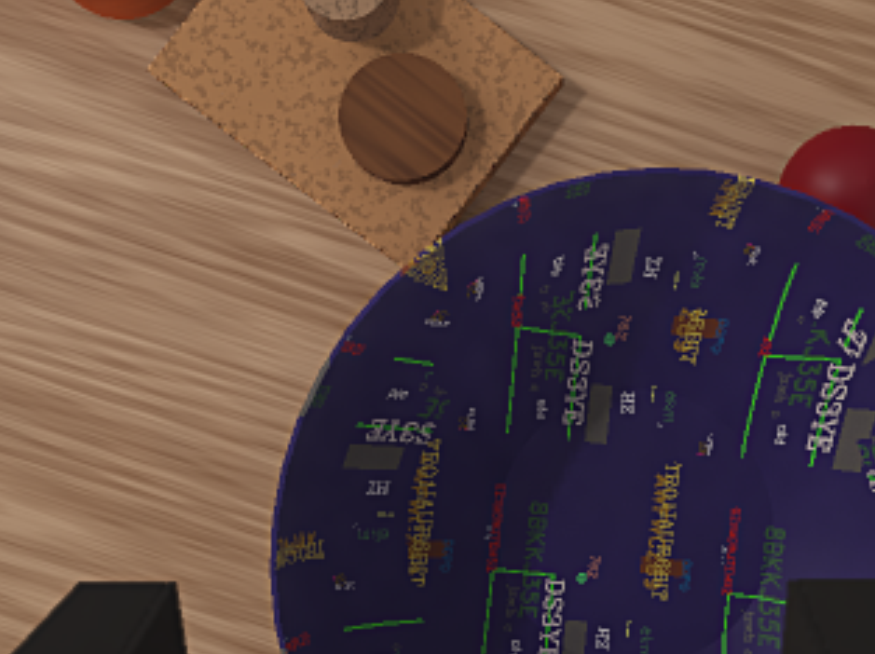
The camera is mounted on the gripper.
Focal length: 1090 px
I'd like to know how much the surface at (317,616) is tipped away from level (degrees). 71
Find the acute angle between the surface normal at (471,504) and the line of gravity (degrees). 39
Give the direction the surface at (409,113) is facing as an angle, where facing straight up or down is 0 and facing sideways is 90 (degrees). 0
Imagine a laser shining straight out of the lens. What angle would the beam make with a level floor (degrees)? 83
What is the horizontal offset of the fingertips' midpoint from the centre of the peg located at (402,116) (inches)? 5
